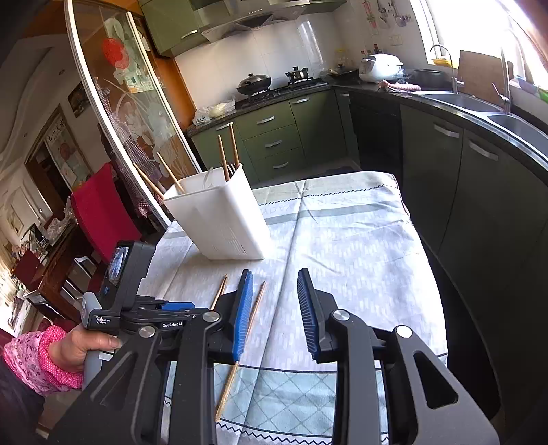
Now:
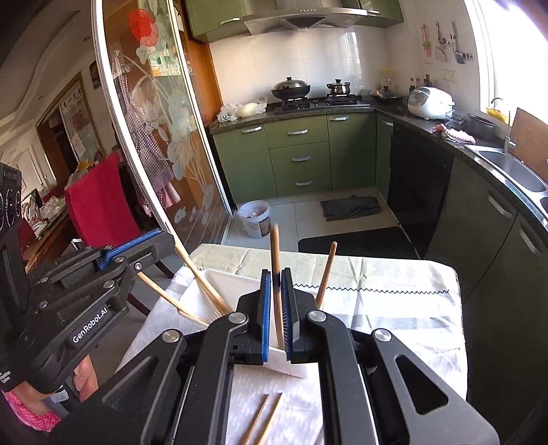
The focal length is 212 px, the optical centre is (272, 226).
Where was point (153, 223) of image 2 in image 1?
[151, 230]
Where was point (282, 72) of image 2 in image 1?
[244, 71]
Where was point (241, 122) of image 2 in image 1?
[214, 121]
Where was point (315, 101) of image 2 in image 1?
[277, 90]
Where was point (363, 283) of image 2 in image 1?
[305, 193]
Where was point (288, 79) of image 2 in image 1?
[250, 75]
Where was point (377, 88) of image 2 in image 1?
[334, 67]
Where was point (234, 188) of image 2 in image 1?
hidden
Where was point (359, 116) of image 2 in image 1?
[318, 95]
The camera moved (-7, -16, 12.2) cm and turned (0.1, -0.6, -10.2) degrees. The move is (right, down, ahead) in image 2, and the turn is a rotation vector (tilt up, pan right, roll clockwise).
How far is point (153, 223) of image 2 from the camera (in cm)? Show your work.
In image 1: (151, 230)
Lens distortion: too large to triangulate
Estimated depth ≈ 203.1 cm
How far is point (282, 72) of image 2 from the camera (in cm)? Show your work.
In image 1: (244, 71)
Lens distortion: too large to triangulate
Estimated depth ≈ 156.6 cm
